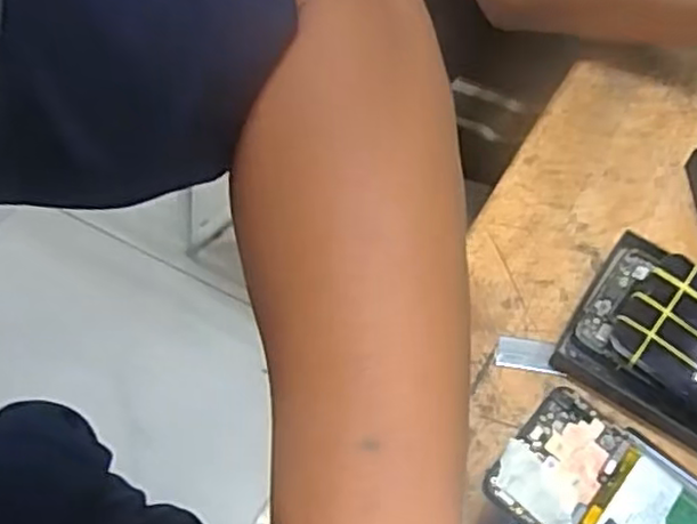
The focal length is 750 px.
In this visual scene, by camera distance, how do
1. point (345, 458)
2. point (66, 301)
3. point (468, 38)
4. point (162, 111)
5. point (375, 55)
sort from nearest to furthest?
point (345, 458) → point (162, 111) → point (375, 55) → point (468, 38) → point (66, 301)

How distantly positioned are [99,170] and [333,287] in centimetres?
7.6

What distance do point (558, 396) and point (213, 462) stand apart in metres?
0.865

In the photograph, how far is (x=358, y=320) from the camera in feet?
0.765

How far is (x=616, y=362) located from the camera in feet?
1.253

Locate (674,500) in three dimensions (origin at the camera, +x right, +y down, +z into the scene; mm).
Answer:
(152, 111, 319)

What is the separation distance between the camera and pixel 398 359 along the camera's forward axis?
229 millimetres

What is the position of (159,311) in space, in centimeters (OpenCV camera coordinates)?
(-27.6, 8.3, 121.3)

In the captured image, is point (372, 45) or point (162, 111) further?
point (372, 45)

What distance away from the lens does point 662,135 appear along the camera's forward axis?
487 mm

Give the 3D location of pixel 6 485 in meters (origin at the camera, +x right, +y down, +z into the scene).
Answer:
(-0.198, 0.136, 0.474)

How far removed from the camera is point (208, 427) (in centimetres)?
115.2

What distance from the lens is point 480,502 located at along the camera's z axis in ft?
1.147

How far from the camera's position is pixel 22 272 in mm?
1196

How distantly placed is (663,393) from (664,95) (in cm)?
23.4

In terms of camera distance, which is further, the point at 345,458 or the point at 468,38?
the point at 468,38

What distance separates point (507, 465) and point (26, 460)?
315 millimetres

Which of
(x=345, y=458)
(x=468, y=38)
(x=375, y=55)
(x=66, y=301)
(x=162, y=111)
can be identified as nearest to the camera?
(x=345, y=458)

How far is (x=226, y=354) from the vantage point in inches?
47.12

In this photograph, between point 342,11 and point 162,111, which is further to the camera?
point 342,11

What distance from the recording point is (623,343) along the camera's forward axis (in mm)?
373

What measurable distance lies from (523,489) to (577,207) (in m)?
0.202

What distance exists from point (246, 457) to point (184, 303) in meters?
0.258
